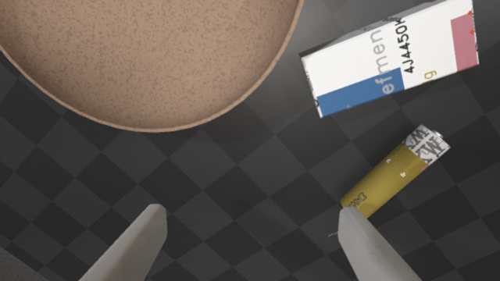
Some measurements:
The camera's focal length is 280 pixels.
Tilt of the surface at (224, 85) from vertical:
43 deg
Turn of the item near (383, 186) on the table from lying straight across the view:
55 deg
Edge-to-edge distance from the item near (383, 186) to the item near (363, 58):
21mm
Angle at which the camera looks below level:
66 deg
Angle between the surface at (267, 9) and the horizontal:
39 deg
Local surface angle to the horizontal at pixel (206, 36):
0 deg
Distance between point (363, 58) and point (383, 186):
57mm
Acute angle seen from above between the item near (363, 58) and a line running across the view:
22 deg
